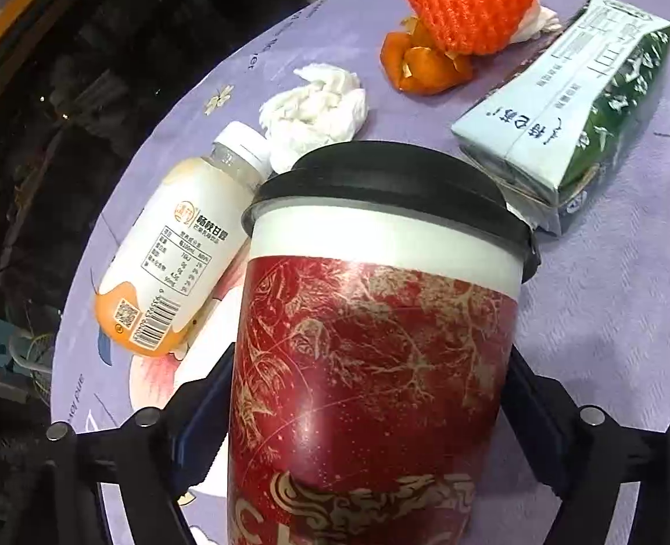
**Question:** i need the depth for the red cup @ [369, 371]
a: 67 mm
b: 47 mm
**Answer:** a

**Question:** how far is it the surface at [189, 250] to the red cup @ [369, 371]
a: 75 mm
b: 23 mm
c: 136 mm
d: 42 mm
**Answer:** c

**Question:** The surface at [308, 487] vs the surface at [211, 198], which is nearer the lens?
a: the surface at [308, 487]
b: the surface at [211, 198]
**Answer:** a

